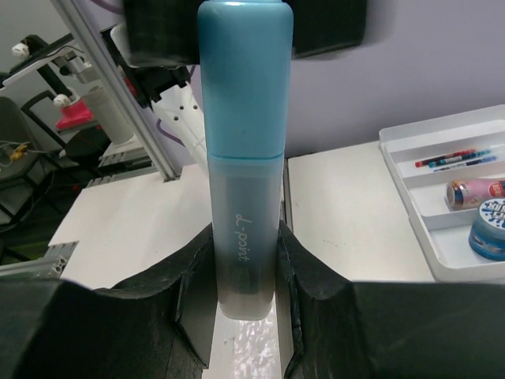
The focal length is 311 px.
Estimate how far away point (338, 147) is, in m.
0.79
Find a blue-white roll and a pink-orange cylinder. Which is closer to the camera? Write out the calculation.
Blue-white roll: at (489, 229), depth: about 42.1 cm
Pink-orange cylinder: at (473, 192), depth: about 49.3 cm
Comparison: 42.1 < 49.3
Closer: blue-white roll
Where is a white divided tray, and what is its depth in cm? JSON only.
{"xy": [395, 169], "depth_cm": 60.3}
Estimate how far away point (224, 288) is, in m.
0.12
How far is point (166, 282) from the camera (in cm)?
7.5
